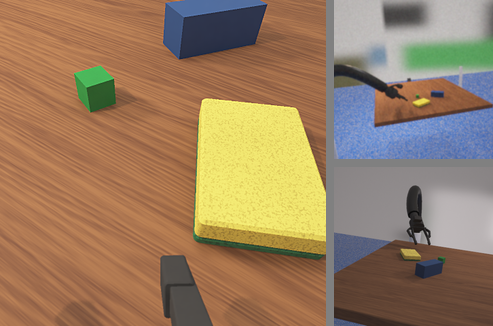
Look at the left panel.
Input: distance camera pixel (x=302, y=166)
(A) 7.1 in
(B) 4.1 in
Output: A
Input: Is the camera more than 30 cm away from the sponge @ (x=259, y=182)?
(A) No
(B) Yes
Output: A
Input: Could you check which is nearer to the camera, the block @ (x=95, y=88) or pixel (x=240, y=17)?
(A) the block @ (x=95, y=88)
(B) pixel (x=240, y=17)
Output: A
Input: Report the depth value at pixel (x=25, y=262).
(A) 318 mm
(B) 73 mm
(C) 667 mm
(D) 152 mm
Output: D
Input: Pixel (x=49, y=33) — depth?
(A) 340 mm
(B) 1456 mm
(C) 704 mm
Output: A
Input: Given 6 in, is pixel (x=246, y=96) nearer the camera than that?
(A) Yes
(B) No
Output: B
